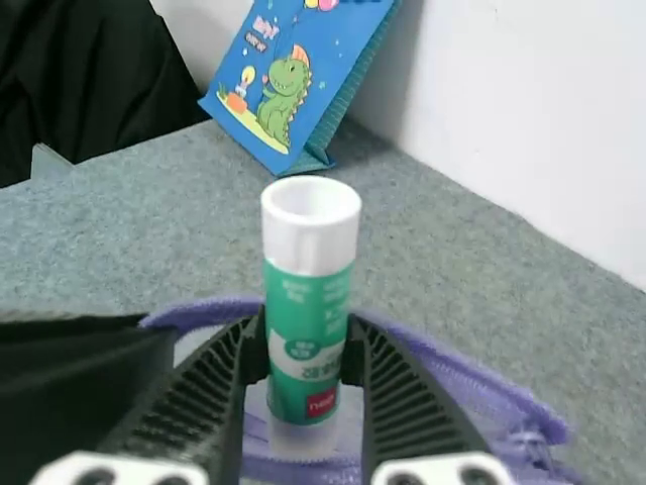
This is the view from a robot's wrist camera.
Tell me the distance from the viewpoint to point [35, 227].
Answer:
44.0 centimeters
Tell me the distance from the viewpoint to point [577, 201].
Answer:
40.9 centimeters
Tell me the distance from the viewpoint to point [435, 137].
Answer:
50.0 centimeters
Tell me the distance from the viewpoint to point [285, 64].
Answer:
49.3 centimeters
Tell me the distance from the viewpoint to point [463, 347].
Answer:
35.4 centimeters
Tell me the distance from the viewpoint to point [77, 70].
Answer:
65.3 centimeters
